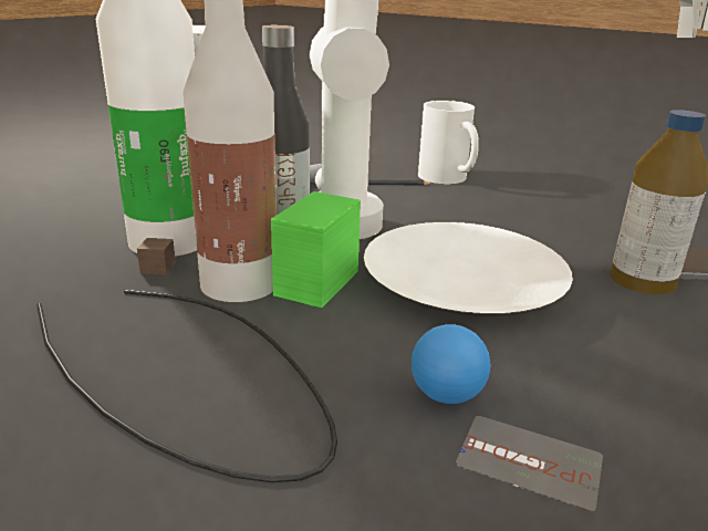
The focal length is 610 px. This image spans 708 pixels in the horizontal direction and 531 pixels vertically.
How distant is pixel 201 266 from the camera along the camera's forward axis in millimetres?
571

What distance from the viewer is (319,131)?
116.4cm

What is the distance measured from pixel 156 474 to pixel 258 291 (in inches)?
8.87

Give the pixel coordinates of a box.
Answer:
(315, 248)

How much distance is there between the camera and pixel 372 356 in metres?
0.499

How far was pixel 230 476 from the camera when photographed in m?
0.377

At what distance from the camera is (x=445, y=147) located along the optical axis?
2.888 ft

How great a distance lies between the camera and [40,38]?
90.61 inches

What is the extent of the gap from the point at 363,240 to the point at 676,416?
0.373 meters

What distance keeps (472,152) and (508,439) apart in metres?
0.523

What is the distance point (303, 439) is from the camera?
41.0cm

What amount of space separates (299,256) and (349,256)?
67mm

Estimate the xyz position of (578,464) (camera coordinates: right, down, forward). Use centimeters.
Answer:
(14.5, 12.9, 39.7)

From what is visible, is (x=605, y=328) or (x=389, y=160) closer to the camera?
(x=605, y=328)

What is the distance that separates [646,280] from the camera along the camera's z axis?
608mm

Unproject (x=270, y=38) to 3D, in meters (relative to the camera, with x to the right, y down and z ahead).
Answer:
(-0.078, -0.214, 0.575)

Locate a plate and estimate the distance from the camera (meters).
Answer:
(468, 267), 0.645 meters

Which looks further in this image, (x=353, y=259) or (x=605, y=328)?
(x=353, y=259)

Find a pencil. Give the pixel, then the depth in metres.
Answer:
(396, 181), 0.888 metres

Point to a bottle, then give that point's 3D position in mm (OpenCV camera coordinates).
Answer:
(663,208), at (291, -54, 575)
